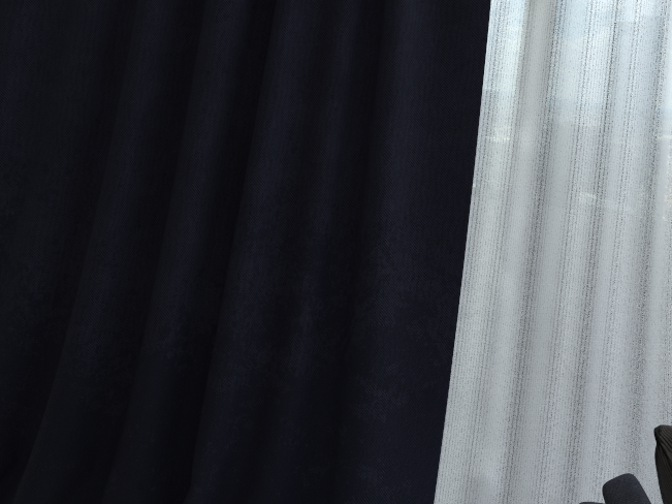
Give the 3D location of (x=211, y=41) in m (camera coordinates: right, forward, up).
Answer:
(-0.31, 2.18, 0.51)

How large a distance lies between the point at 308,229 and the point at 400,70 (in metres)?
0.44

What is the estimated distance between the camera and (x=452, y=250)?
2.16 metres

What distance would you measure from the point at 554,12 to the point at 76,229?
4.29ft

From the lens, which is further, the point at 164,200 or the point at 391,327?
the point at 164,200

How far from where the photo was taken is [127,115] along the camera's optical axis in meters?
2.22

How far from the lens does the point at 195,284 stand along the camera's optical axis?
2265mm

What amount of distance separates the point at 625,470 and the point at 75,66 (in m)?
1.62

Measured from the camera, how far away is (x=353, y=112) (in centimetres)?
222

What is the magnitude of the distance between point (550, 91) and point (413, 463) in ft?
3.00

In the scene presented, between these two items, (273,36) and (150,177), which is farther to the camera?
(150,177)

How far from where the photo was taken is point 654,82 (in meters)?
2.07

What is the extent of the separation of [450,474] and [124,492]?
0.77 m

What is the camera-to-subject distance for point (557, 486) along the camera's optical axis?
7.15 ft

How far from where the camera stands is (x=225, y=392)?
220 cm

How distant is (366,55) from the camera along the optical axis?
2.22m

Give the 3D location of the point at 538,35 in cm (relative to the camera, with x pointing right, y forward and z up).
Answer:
(49, 217, 52)

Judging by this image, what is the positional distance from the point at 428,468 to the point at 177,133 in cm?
101

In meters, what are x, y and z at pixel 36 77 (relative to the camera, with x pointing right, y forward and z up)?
(-0.79, 2.33, 0.45)

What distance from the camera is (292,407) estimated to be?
87.3 inches
